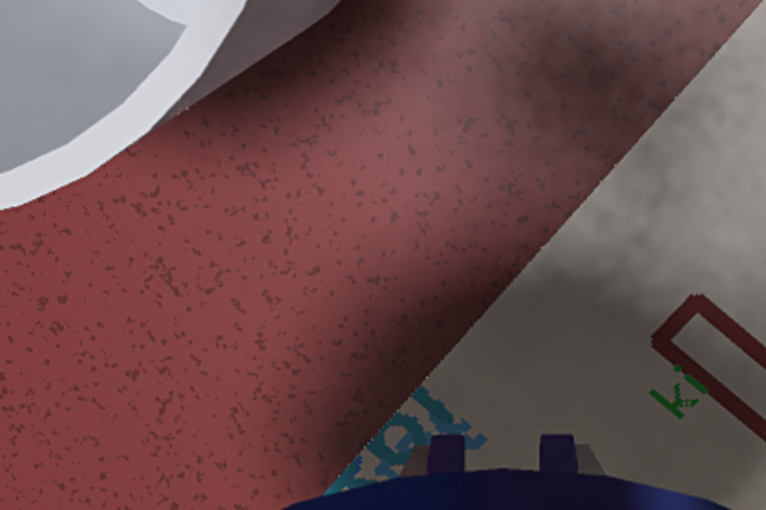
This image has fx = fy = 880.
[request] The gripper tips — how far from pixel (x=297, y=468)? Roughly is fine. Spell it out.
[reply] Five centimetres.
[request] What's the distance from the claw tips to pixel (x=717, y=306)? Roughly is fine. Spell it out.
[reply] Five centimetres.
